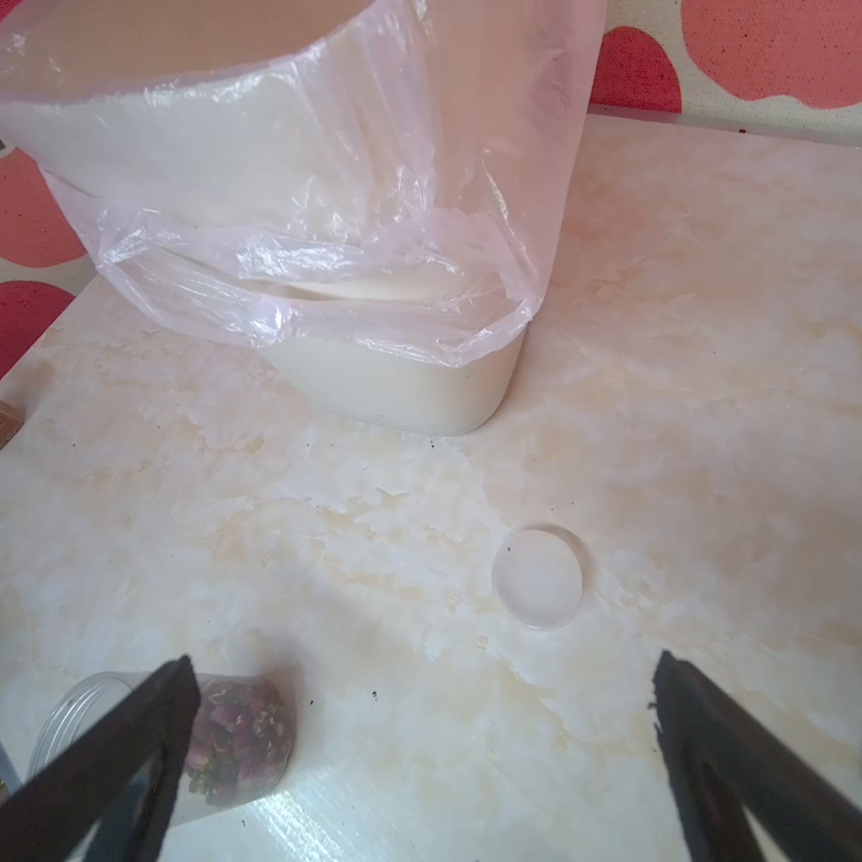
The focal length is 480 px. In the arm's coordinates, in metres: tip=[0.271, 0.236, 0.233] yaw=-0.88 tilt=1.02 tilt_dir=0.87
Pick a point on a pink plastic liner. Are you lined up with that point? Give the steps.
Pink plastic liner: at (363, 297)
Going straight down, the gripper lands at: (529, 712)
Gap right in the picture ≈ -0.030 m
Gap up in the picture ≈ 0.122 m
Picture right, in the arm's axes = (cos(yaw), sin(yaw)) = (cos(-0.88), sin(-0.88)) = (0.637, -0.771)
Picture up, in the arm's axes = (-sin(yaw), cos(yaw)) = (0.771, 0.637)
Move = gap right · picture right + gap up · picture up = -0.030 · (0.637, -0.771) + 0.122 · (0.771, 0.637) = (0.075, 0.101) m
Goal = tip + move = (0.271, 0.236) + (0.075, 0.101) = (0.346, 0.337) m
Distance to move = √(0.075² + 0.101²) = 0.126 m
Lined up (within 0.02 m)? 0.126 ≥ 0.02, so no
